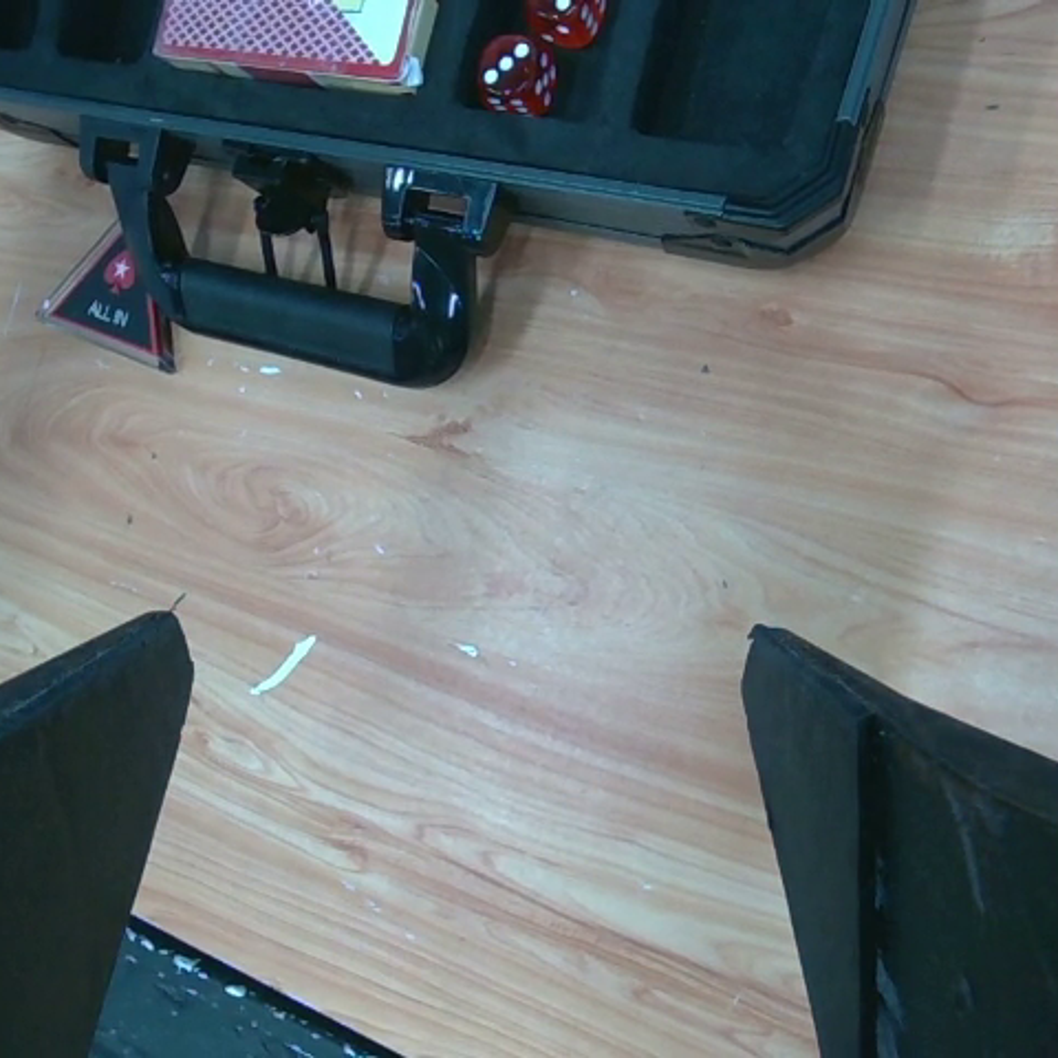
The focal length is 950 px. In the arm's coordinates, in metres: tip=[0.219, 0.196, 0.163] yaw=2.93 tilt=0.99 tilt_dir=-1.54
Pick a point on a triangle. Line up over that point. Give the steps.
Triangle: at (109, 298)
Where the gripper would land: (658, 614)
Gap right in the image ≈ -0.208 m
Gap up in the image ≈ 0.122 m
Image right, in the arm's axes = (cos(yaw), sin(yaw)) = (cos(2.93), sin(2.93)) = (-0.978, 0.210)
Image up, in the arm's axes = (-sin(yaw), cos(yaw)) = (-0.210, -0.978)
Move = gap right × image right + gap up × image up = -0.208 × (-0.978, 0.210) + 0.122 × (-0.210, -0.978) = (0.178, -0.163) m
Target = tip + move = (0.219, 0.196) + (0.178, -0.163) = (0.397, 0.033) m
Length of the move = √(0.178² + (-0.163)²) = 0.241 m
Already lined up (within 0.02 m)? 0.241 ≥ 0.02, so no
